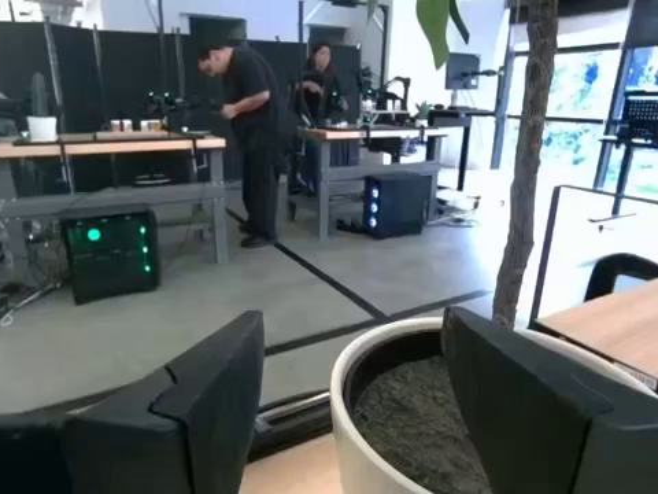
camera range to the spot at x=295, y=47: 12.2 feet.
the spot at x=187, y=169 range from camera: 8.8 feet.
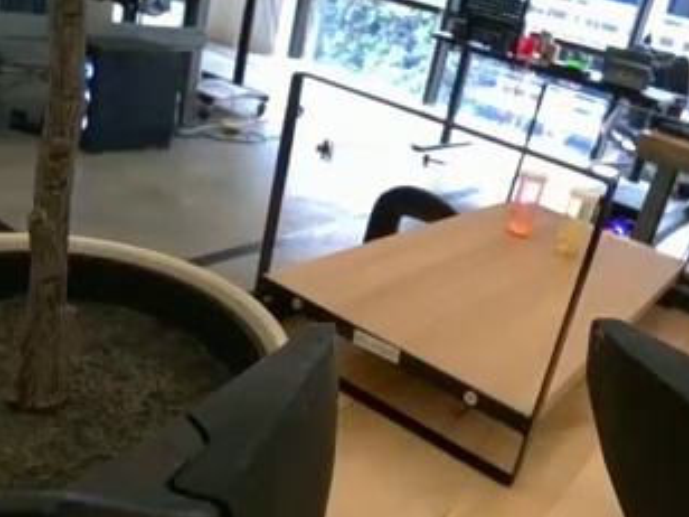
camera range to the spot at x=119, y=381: 0.7 feet.
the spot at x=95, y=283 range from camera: 0.8 feet.
